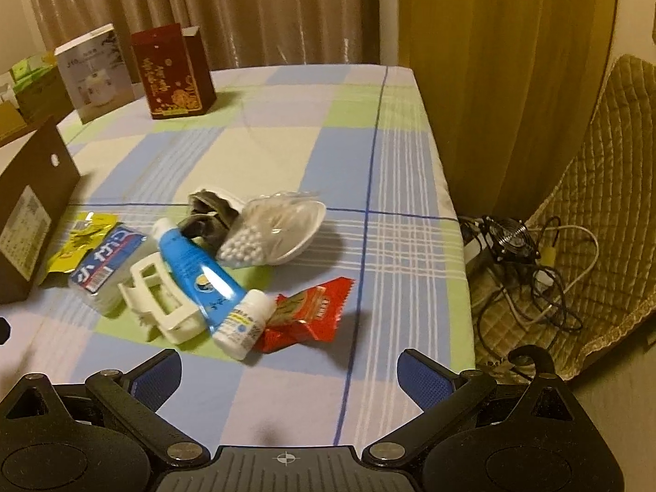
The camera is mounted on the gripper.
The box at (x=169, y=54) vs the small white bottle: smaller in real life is the small white bottle.
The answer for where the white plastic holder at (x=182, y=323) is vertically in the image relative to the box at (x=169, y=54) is down.
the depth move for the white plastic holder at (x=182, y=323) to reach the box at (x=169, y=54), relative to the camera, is farther
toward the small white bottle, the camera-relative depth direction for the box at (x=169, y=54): closer
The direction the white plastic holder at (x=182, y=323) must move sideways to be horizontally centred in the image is right.
